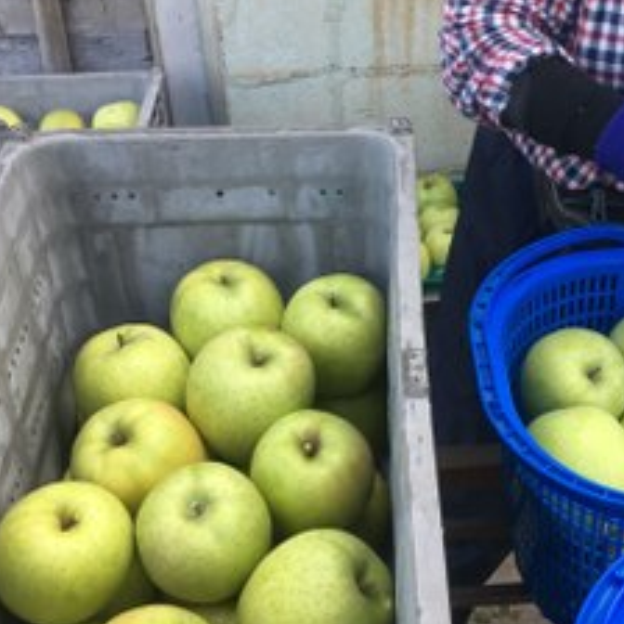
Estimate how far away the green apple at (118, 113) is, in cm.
178.0
